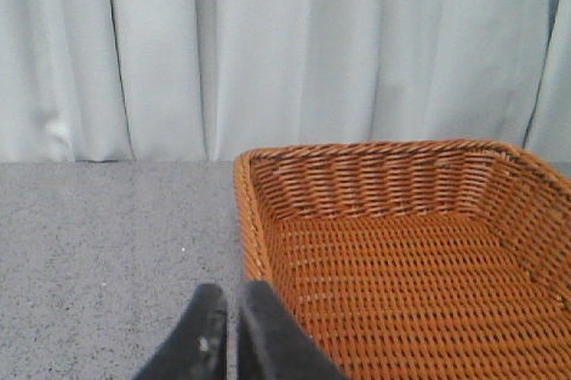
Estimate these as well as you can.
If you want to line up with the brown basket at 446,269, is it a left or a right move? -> right
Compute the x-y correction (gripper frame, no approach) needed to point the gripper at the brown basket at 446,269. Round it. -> right by 16 centimeters and down by 14 centimeters
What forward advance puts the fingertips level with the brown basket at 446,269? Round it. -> 28 centimeters
